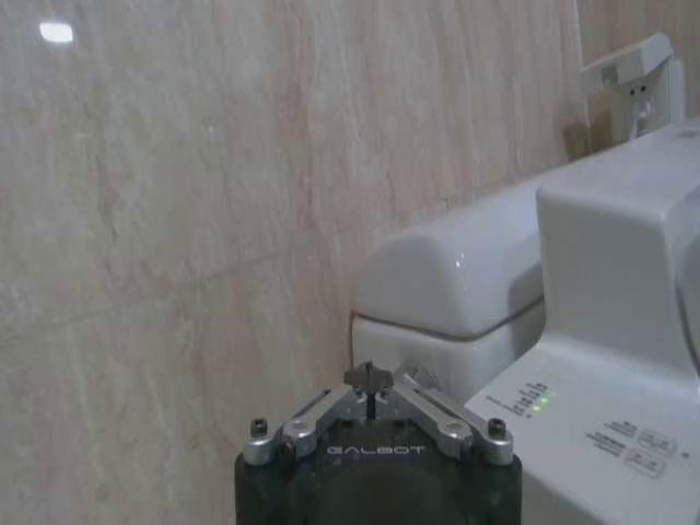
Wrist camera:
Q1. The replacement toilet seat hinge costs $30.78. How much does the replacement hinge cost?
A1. $30.78

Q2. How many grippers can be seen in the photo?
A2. There is one gripper.

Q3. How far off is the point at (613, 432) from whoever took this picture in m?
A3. 0.154

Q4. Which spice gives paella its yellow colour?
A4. Saffron

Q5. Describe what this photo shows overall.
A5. A gripper with metal fingers and a dark body reaches in from the bottom of the view. To its right are a white toilet tank and a white panel with printed labels and small green lights. Behind them is a wall of glossy beige tiles with a marble-like pattern.

